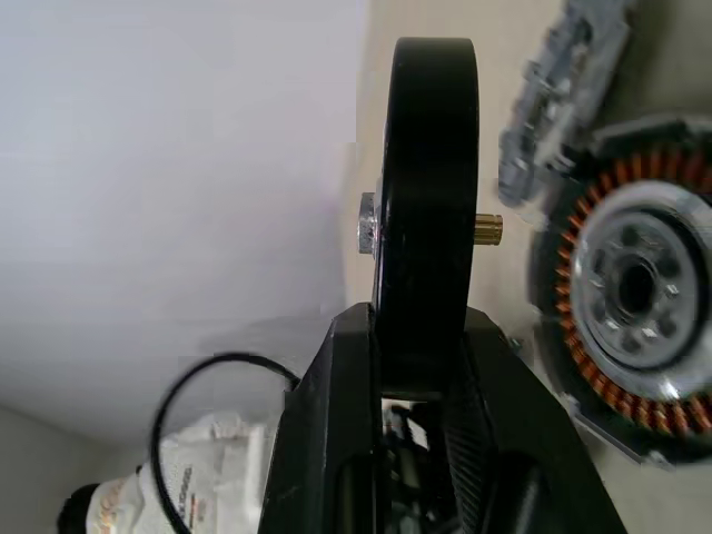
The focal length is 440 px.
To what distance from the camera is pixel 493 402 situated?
6.3cm

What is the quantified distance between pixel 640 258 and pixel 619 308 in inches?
0.64

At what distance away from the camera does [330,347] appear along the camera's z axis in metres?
0.074

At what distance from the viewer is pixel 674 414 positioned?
0.110m

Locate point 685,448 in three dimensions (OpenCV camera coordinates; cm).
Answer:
(8.2, 4.4, 10.7)

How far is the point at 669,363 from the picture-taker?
112mm

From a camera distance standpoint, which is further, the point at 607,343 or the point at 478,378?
the point at 607,343

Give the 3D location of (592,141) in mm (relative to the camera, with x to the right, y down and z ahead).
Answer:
(79, -42, 143)

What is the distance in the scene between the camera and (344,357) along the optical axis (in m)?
0.070

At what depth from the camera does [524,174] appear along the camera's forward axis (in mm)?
199

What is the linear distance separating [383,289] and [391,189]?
17mm

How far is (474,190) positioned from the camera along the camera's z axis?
0.070 m

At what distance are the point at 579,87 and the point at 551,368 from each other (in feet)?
0.330

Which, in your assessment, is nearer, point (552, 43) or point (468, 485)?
point (468, 485)

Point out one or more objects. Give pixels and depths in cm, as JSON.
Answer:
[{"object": "spoked rotor", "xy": [425, 211], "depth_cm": 7.0}]

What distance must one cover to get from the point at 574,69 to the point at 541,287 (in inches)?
3.10

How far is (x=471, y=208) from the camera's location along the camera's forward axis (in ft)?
0.229
